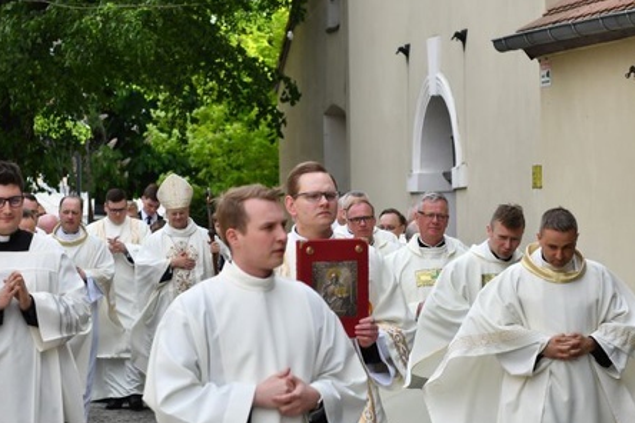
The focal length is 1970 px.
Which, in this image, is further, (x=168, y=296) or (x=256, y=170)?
(x=256, y=170)

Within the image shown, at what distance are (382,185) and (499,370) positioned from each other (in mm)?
15146

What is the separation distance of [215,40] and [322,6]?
8.33 ft

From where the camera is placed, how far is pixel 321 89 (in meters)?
31.2

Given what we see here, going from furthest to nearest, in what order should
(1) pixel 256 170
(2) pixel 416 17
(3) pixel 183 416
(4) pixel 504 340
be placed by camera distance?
(1) pixel 256 170 → (2) pixel 416 17 → (4) pixel 504 340 → (3) pixel 183 416

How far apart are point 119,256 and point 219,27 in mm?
9509

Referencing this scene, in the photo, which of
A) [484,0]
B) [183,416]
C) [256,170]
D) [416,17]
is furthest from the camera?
[256,170]

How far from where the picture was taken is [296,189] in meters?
8.48

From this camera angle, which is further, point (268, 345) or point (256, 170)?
point (256, 170)

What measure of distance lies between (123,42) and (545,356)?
16.0 meters

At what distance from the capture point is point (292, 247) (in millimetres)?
8626

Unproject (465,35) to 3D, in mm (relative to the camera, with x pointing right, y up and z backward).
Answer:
(1507, 1798, -20039)

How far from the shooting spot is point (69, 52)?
25797 millimetres

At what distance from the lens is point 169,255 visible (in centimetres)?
1938

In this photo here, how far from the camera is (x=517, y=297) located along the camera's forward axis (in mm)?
9974

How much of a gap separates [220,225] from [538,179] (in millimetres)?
10855

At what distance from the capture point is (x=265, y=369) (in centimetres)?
654

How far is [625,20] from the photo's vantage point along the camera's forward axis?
14.2 meters

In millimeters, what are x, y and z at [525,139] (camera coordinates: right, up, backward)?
(1884, 654, -17799)

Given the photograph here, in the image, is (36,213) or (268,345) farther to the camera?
(36,213)

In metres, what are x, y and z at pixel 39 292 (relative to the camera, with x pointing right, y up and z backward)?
(-1.24, -0.36, -8.81)

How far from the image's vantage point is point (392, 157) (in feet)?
81.3

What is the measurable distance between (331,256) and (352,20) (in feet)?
65.4
